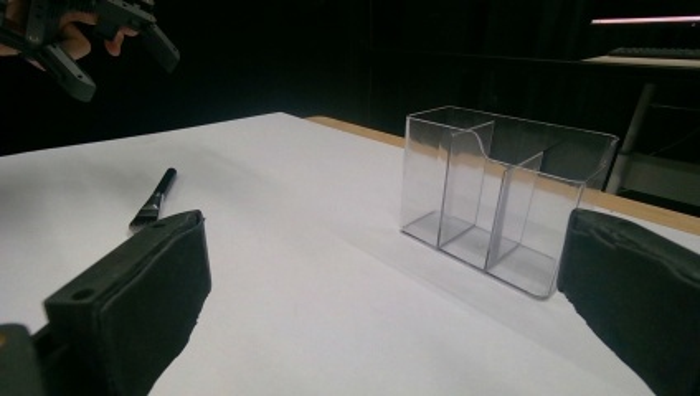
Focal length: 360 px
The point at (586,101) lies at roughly 1.73 m from the camera.
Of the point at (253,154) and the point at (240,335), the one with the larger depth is the point at (253,154).
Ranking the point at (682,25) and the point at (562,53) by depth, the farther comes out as the point at (562,53).
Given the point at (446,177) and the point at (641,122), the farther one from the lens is the point at (641,122).
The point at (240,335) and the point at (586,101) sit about 2.03 m from each other.
